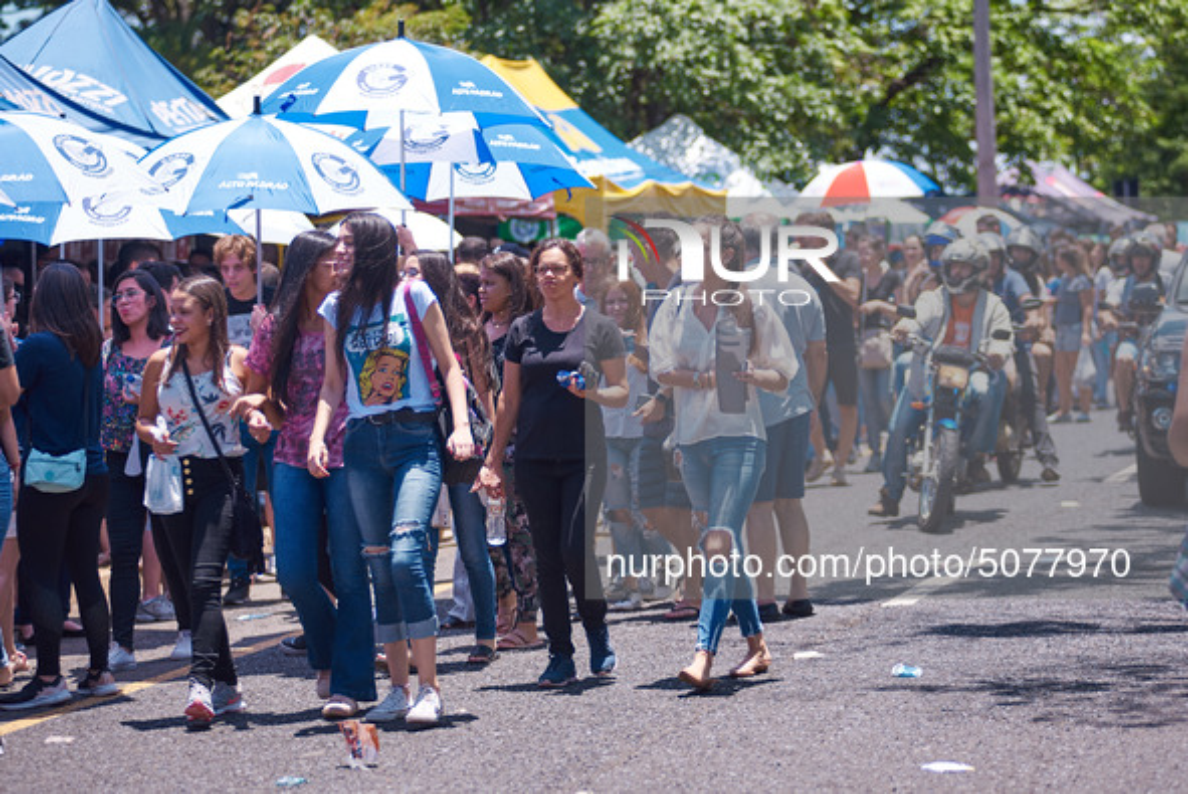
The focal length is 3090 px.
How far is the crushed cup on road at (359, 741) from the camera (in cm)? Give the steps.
Edge pixels: (358, 720), (358, 768)
Physical span ~ 16.6 cm
Span in pixels = 768 - 720 = 48 px
Distance = focal length * physical span / span in pixels = 3090 * 16.6 / 48 = 1068.6 cm
